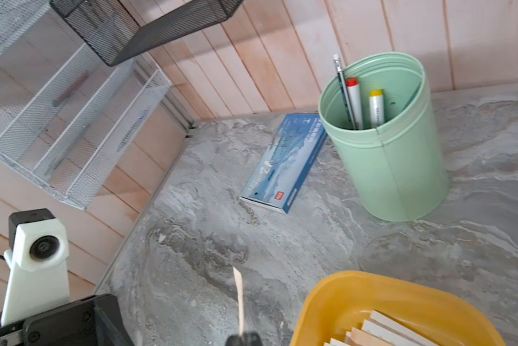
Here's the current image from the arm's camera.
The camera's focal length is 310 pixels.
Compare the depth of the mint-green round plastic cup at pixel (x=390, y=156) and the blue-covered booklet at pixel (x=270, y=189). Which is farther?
the blue-covered booklet
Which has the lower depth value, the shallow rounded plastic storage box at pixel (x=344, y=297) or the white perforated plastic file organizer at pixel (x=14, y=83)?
the shallow rounded plastic storage box
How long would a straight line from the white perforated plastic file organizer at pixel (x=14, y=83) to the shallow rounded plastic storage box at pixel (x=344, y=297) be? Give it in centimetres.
64.1 cm
